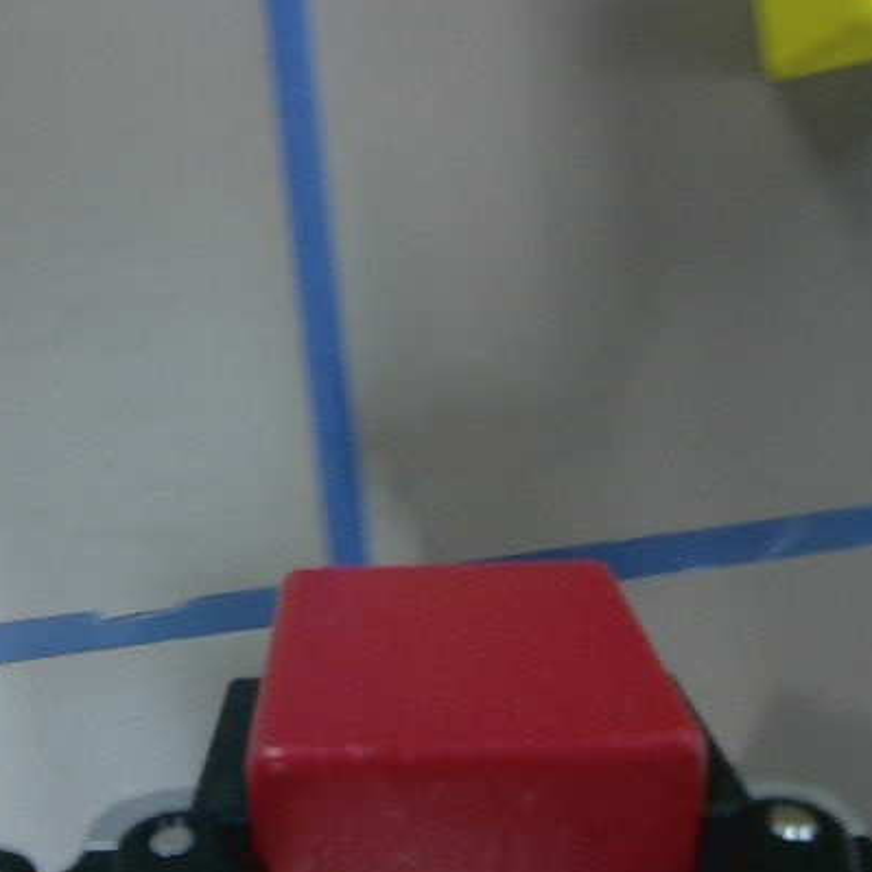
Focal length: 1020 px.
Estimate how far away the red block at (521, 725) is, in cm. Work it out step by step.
Actual size ≈ 5.3 cm
Edges: (254, 725), (698, 725)
Apparent size = 698 - 254 = 444 px
Depth = focal length * actual size / apparent size = 1020 * 5.3 / 444 = 12.2 cm
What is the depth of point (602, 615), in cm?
14.6
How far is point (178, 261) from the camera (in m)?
0.248
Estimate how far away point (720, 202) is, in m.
0.245
